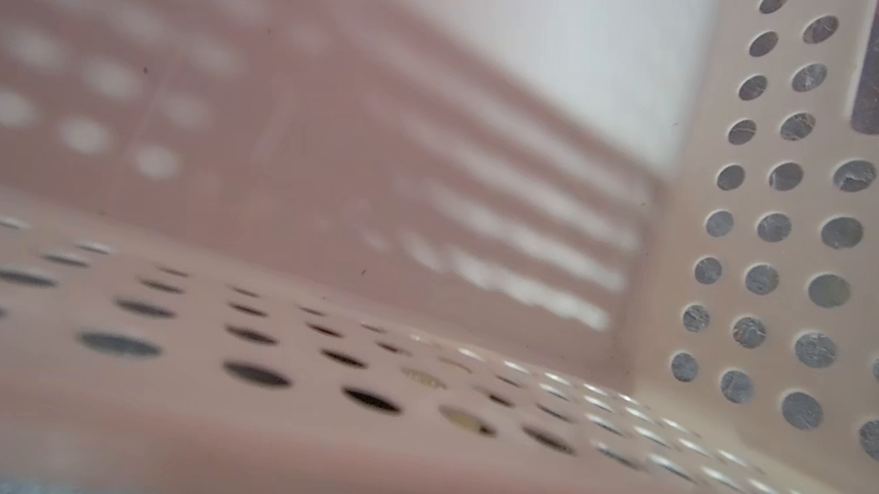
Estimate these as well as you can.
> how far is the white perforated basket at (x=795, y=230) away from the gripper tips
Around 0.125 meters
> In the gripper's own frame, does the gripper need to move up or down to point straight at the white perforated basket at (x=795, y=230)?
Up
